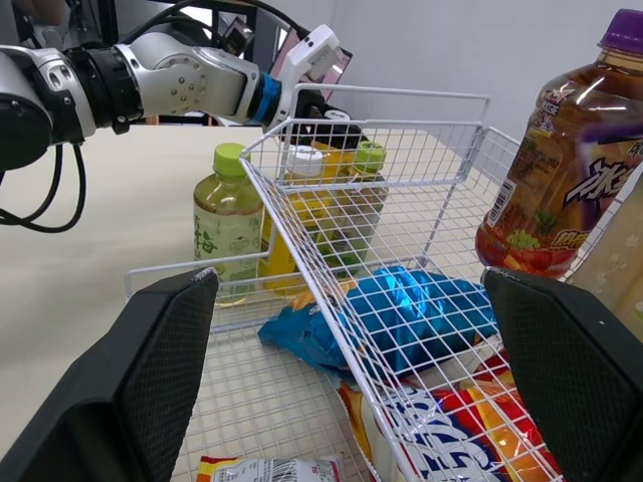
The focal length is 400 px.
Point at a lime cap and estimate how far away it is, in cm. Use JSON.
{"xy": [226, 165], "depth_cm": 29.7}
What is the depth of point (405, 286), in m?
0.28
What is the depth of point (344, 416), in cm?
29.7
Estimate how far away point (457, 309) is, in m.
0.28
